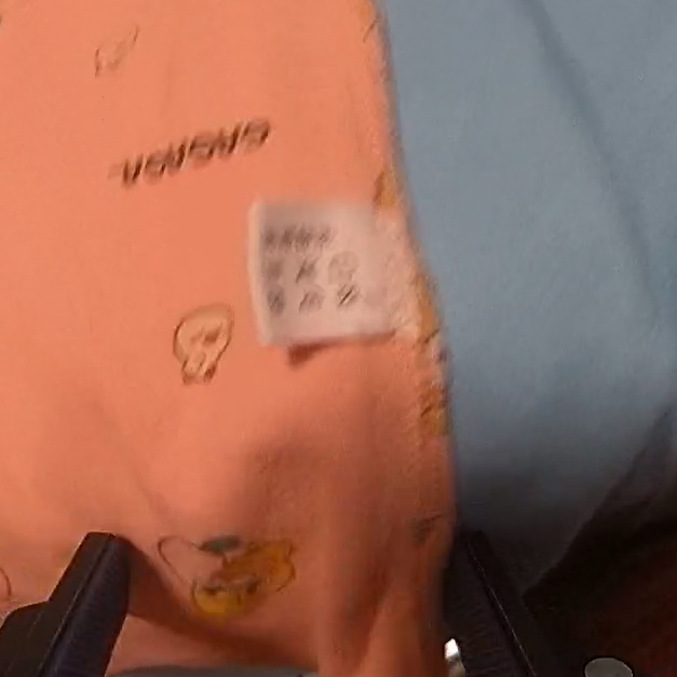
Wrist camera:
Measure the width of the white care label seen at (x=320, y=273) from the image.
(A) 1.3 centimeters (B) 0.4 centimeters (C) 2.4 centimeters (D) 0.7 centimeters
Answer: (C) 2.4 centimeters
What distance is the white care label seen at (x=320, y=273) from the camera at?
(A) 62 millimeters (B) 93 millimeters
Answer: (B) 93 millimeters
